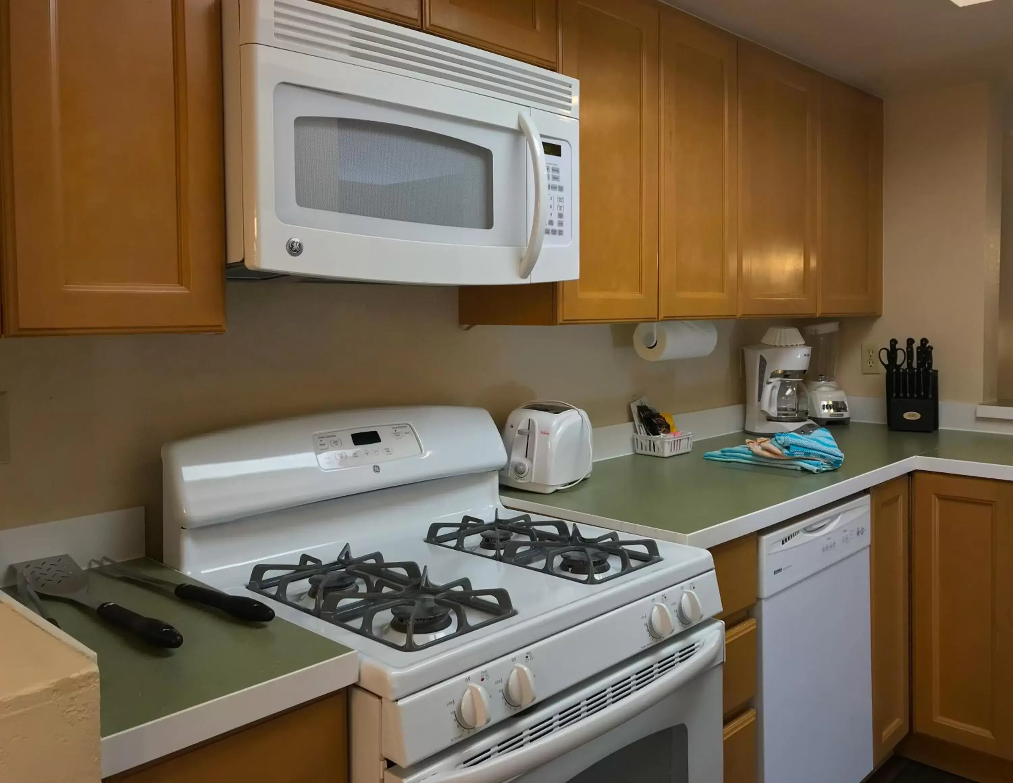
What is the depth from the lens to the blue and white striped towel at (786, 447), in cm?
214.3
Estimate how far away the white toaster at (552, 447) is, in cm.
190.5
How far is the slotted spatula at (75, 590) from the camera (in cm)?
124.5
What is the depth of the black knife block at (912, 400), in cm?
278.7
